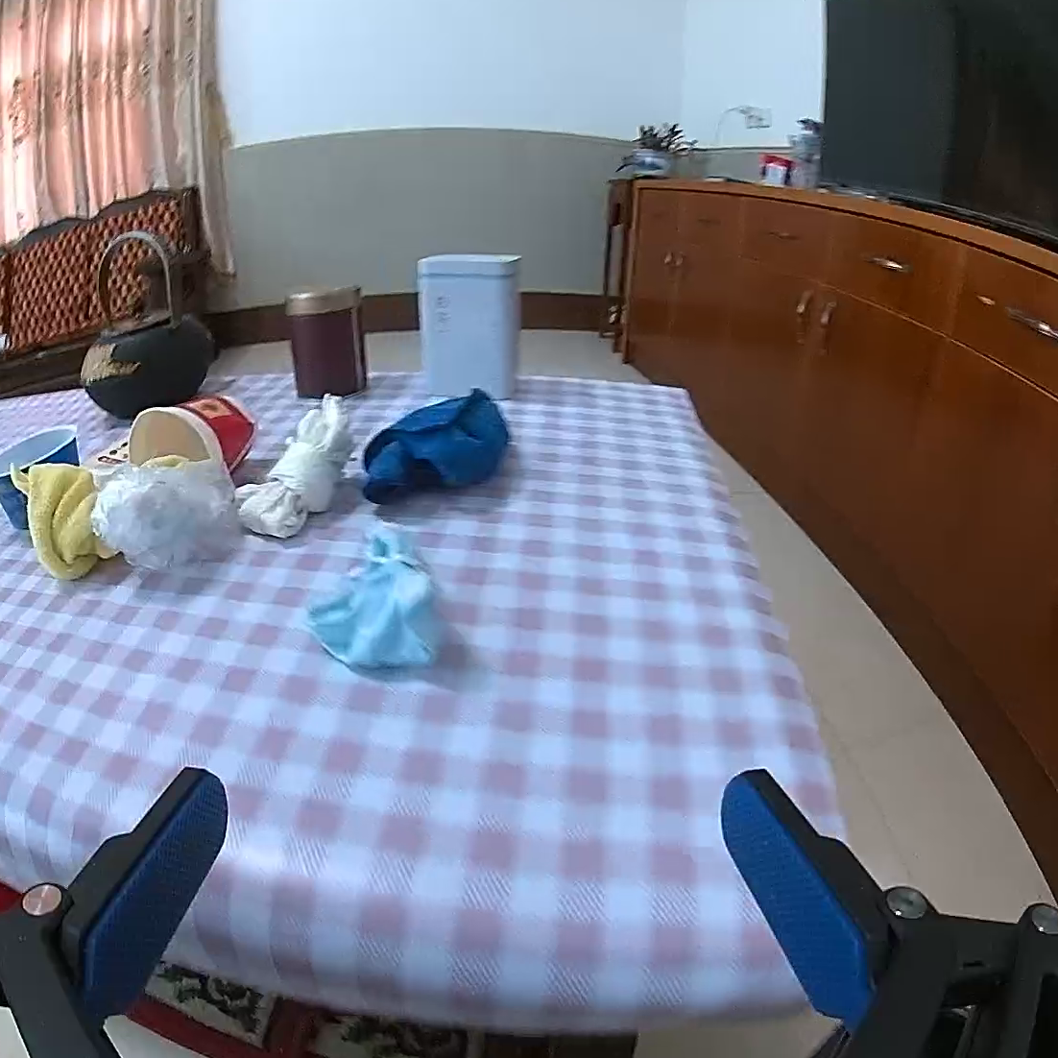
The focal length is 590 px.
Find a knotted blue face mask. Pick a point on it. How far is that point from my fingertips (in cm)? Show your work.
Where the fingertips would meet: at (479, 764), depth ≈ 12.9 cm
Knotted blue face mask: at (379, 618), depth ≈ 22.9 cm
Forward = object depth - fingertip depth = 22.9 - 12.9 = 10.0 cm
Right of the fingertips ≈ -3.8 cm
Down from the fingertips ≈ -3.0 cm
Total distance = √(forward² + right² + down²) = √(10.0² + (-3.8)² + (-3.0)²) = 11.1 cm
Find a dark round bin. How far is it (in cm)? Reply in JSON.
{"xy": [321, 315], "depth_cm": 45.4}
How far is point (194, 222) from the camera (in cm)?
195.4
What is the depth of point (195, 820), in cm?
9.1
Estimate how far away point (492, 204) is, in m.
2.144
